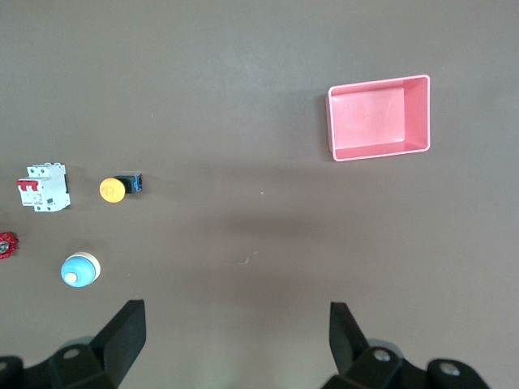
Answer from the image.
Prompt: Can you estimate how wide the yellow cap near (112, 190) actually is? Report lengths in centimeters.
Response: 4.0 centimeters

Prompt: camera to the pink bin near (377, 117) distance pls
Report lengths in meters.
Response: 0.520 meters

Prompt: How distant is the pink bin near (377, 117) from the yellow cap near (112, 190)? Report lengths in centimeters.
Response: 44.3 centimeters

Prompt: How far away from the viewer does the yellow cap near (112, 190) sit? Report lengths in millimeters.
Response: 484 millimeters

